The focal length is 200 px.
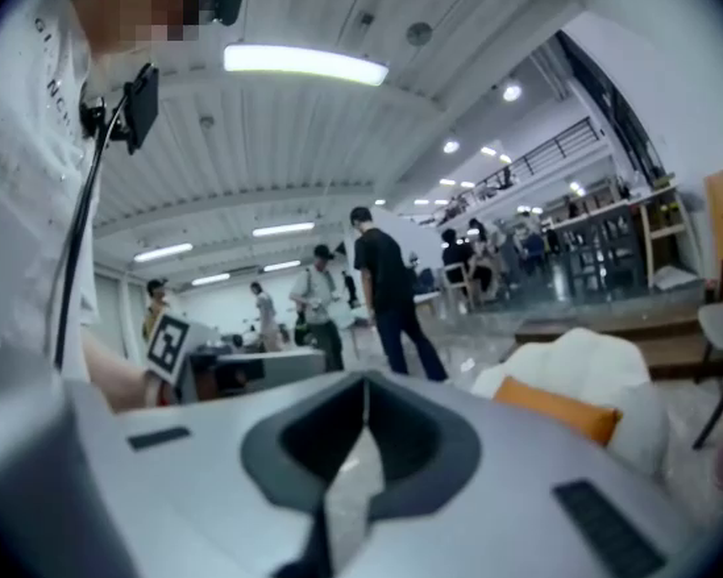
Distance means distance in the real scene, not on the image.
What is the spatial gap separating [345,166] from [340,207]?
54.67 inches

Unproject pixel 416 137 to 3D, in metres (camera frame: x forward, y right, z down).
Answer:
(2.113, 0.716, -1.958)

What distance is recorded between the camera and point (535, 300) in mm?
1935

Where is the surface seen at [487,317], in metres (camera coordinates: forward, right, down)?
(2.144, 1.515, 0.366)

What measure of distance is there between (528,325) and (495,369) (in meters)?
1.198

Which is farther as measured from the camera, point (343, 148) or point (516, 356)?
point (343, 148)

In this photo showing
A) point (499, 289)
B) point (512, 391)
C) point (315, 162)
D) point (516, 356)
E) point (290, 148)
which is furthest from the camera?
point (499, 289)

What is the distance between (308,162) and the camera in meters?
2.359

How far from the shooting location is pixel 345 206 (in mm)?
4039

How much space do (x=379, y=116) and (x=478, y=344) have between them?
9.471ft

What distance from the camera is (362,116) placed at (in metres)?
1.771

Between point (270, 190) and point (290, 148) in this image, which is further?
point (270, 190)

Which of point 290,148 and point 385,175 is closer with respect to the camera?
point 290,148

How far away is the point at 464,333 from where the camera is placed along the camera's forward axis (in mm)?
2520

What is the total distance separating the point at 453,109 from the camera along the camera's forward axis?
1.587 metres

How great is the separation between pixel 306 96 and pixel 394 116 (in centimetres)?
107.1

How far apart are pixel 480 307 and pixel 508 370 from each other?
2050 millimetres

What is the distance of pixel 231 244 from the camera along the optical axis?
3.968 meters

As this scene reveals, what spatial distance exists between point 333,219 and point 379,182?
5.941ft

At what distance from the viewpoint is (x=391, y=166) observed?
2.719m

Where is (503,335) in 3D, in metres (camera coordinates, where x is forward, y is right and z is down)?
(1.966, 1.621, 0.549)

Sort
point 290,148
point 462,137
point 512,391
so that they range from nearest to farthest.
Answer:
point 512,391
point 290,148
point 462,137

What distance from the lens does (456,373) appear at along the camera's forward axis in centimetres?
169.4
